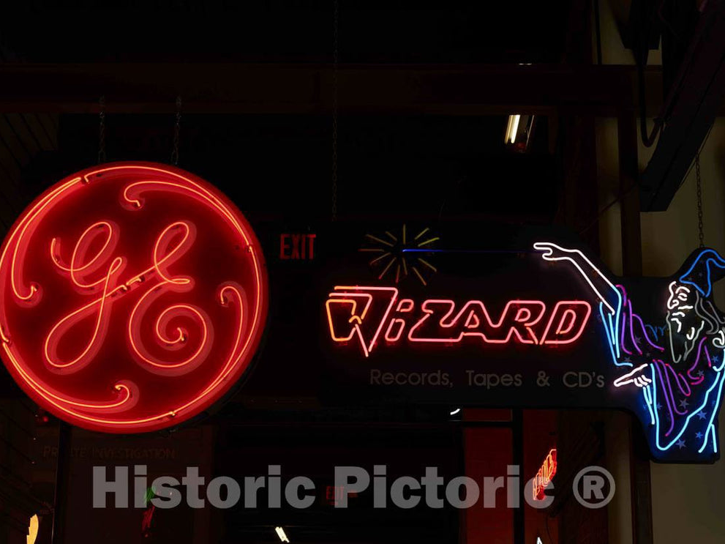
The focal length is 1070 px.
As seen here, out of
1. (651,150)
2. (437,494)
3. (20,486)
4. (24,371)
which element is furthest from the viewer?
(437,494)

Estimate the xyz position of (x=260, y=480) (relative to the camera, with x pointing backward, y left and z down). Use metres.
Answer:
(-8.86, 0.84, 1.73)

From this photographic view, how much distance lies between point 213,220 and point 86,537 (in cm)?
393

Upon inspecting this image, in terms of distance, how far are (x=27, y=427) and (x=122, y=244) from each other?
3051 millimetres

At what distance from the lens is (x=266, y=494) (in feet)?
29.4

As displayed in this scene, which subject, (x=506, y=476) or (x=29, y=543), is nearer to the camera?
(x=29, y=543)

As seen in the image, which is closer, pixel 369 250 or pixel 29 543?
pixel 369 250

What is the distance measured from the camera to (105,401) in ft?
15.9

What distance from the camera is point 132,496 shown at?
8.51m

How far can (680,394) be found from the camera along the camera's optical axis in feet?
16.9

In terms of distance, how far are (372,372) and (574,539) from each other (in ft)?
7.98

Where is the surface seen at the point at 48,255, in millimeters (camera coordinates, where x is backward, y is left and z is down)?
(-5162, 1516, -78)

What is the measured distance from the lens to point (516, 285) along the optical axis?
5.35 m

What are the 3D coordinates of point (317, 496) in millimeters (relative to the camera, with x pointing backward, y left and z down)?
(-8872, 370, 1861)

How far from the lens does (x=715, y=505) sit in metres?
5.50

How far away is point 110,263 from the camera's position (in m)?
5.18

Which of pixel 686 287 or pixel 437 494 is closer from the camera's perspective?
pixel 686 287

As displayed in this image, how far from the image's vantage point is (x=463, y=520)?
8.80m

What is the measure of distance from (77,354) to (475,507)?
5.00 meters

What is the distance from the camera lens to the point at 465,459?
8977 millimetres

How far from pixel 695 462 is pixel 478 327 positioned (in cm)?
119

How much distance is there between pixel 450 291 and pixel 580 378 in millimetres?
758

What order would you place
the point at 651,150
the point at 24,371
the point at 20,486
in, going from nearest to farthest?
the point at 24,371
the point at 651,150
the point at 20,486
